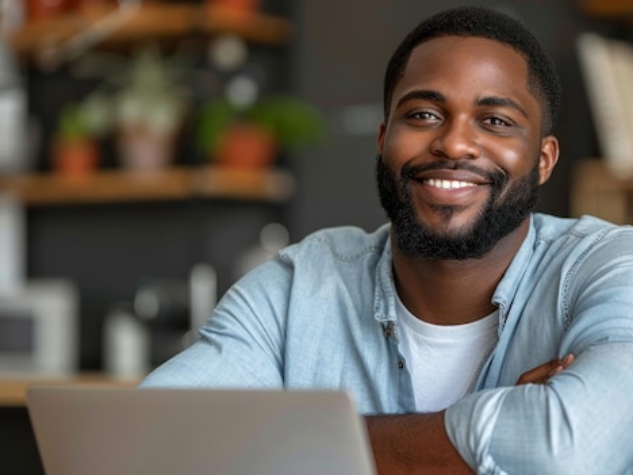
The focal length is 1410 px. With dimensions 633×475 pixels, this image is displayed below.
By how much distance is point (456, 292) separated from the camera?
189cm

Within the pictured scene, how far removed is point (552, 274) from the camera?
1840mm

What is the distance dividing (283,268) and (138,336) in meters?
2.96

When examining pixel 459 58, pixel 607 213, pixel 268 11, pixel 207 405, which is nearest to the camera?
pixel 207 405

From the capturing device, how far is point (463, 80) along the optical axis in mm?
1803

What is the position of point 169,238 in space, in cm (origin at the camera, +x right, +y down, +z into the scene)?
(-54, 0, 519)

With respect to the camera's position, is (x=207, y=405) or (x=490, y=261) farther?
(x=490, y=261)

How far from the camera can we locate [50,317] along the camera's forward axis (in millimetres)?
5081

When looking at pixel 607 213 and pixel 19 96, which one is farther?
pixel 19 96

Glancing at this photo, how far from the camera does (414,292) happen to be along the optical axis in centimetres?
193

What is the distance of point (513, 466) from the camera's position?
1.50 metres

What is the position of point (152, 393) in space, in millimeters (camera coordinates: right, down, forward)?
(-165, 156, 1421)

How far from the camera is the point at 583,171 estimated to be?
4.10 m

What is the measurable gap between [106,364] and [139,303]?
1.10 ft

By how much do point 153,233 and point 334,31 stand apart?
1.04 m

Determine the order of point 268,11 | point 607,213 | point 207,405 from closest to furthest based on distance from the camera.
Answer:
point 207,405 → point 607,213 → point 268,11

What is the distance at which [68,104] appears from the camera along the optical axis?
535cm

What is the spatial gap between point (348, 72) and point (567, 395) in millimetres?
3350

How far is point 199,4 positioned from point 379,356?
3.23 metres

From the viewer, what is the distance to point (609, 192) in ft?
13.4

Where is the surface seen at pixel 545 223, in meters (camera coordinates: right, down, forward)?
(0.32, -0.02, 1.94)

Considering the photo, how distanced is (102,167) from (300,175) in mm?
827

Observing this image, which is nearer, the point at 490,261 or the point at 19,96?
the point at 490,261
